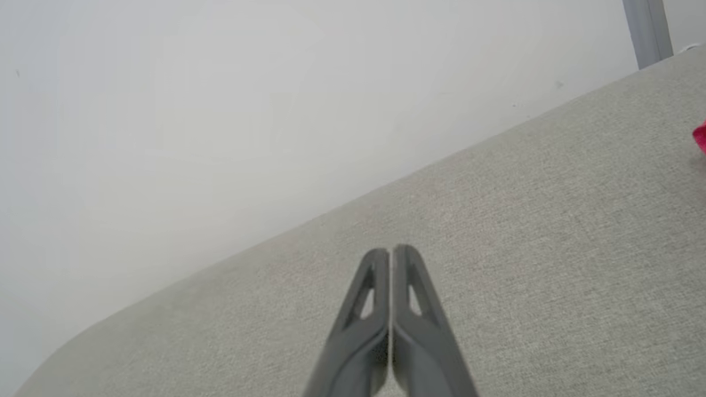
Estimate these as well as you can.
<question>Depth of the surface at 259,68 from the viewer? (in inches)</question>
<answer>roughly 21.7 in</answer>
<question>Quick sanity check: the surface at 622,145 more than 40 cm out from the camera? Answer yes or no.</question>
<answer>no</answer>
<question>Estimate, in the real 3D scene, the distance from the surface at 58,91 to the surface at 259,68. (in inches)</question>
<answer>roughly 9.7 in</answer>
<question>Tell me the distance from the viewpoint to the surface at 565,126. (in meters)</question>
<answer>roughly 0.371 m</answer>
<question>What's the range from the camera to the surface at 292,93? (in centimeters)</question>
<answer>roughly 56.6 cm</answer>
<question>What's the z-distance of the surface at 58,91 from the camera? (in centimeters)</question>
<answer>roughly 55.1 cm</answer>
